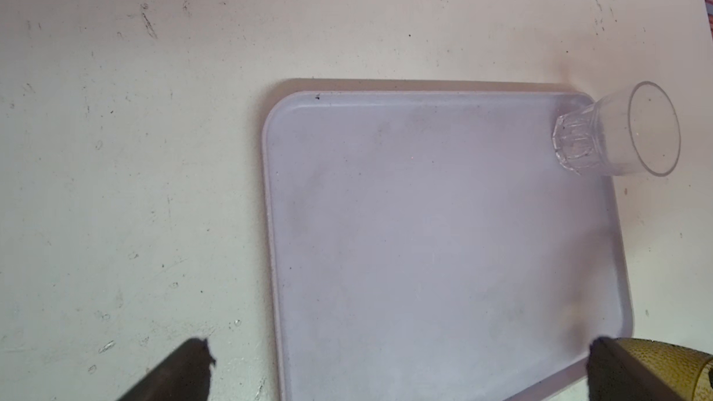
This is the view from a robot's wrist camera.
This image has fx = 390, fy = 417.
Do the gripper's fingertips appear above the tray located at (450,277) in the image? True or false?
false
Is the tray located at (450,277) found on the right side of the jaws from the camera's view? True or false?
true
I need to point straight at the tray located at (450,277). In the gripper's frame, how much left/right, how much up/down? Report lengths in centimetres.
4.7 centimeters right / 16.0 centimeters down
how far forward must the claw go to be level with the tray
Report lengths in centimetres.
18.9 centimeters
